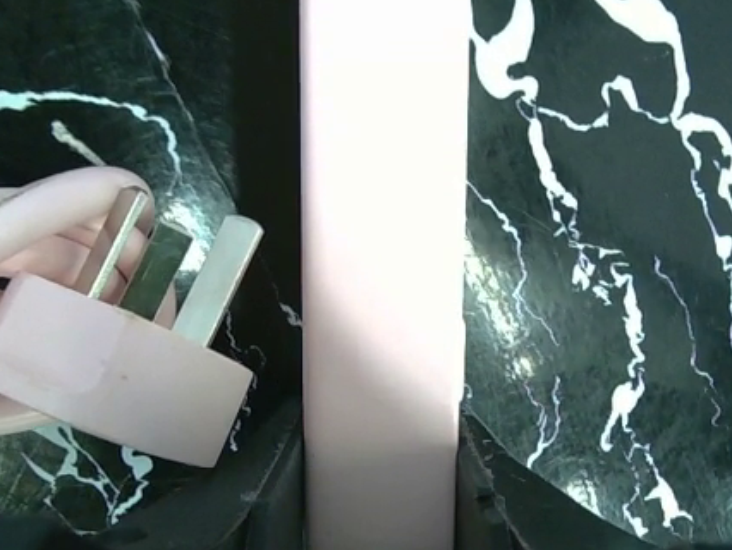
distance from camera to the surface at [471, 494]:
10.0 cm.
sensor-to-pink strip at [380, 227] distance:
11.4 cm.
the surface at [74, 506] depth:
13.6 cm.
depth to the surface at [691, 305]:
19.6 cm.
